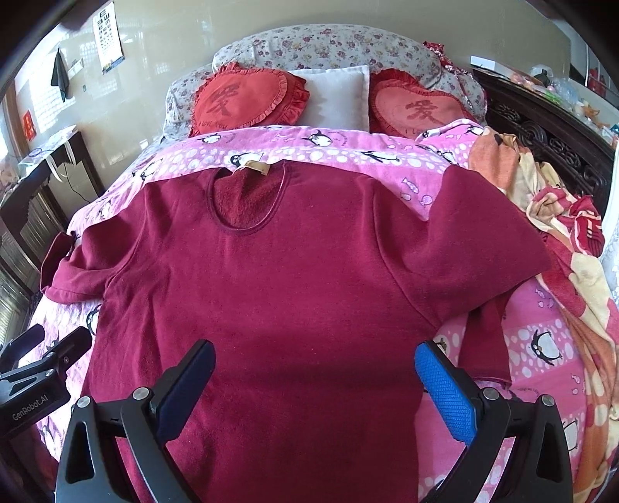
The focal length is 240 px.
The camera depth at pixel (137,269) is 0.24 m.
The camera sees pixel (345,214) at a depth of 0.23 m.
The z-distance from the camera to pixel (283,123) is 0.56 m.
The depth of pixel (395,406) is 0.15 m.
